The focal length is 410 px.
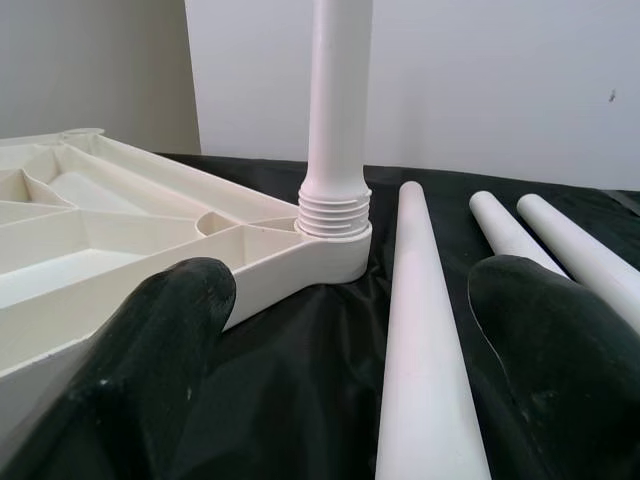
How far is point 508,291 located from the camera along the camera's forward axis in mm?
83

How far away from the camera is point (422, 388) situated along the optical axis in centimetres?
14.1

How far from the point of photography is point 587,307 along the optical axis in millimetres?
67

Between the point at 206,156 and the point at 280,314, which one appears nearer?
the point at 280,314

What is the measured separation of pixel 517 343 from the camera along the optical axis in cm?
8.1

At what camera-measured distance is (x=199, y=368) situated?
7.7 centimetres

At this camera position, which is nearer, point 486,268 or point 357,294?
point 486,268

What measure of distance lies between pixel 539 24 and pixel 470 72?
3.11 inches

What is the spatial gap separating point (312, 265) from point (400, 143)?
0.955ft

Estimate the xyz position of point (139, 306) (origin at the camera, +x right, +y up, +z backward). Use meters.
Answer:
(-0.031, -0.012, -0.069)

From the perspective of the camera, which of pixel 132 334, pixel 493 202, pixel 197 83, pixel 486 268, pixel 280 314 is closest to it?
pixel 132 334

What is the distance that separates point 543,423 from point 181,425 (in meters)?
0.06

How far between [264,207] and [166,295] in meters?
0.25

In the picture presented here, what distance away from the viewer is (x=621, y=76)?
0.42m

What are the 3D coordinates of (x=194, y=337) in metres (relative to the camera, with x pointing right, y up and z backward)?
(-0.023, -0.019, -0.075)

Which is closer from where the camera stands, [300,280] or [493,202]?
[300,280]

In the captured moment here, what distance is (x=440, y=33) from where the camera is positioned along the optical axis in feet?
1.49

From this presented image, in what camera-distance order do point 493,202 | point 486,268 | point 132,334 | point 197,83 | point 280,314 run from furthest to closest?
point 197,83
point 493,202
point 280,314
point 486,268
point 132,334

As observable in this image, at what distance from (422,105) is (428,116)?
0.01 meters

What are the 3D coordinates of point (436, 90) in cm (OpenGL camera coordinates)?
(13.7, 17.0, -47.2)

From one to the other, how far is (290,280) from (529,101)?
0.36 meters

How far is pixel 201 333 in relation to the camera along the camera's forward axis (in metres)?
0.08

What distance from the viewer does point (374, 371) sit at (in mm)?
200
